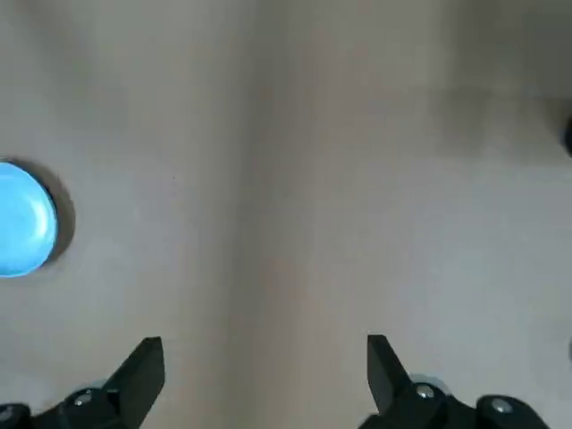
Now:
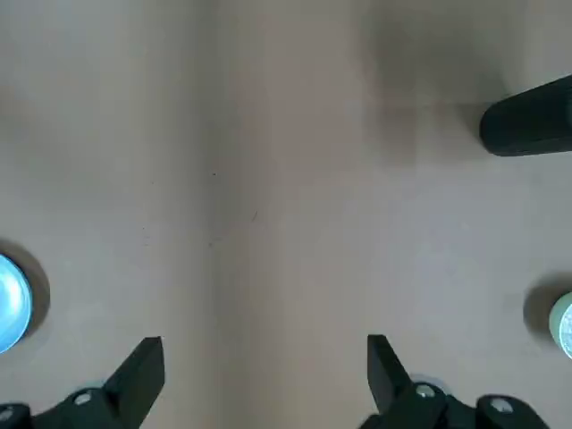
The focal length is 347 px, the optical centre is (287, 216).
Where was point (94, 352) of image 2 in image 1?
[108, 294]
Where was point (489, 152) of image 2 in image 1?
[569, 156]
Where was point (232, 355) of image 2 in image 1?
[244, 325]
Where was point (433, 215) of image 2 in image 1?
[489, 219]
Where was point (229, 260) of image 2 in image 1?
[257, 227]
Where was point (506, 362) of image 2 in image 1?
[538, 394]
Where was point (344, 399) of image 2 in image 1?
[350, 394]
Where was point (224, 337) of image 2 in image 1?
[239, 305]
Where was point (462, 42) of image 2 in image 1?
[569, 23]
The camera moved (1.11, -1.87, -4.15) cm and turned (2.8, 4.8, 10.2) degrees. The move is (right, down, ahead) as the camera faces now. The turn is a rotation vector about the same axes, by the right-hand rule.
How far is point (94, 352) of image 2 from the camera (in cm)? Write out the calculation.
In image 1: (108, 294)
Lens distortion: small
Corrected for the turn = (108, 294) rotated by (-2.8, -4.8, -10.2) degrees = (86, 351)
Disparity in x = 86 − 94 = -8 px, too small to triangulate
Depth by eye ≈ 61.6 cm
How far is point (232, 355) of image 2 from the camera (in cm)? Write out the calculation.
In image 1: (244, 325)
Lens distortion: small
Corrected for the turn = (244, 325) rotated by (-2.8, -4.8, -10.2) degrees = (235, 354)
Disparity in x = 235 − 232 = 3 px, too small to triangulate
Depth by eye ≈ 62.1 cm
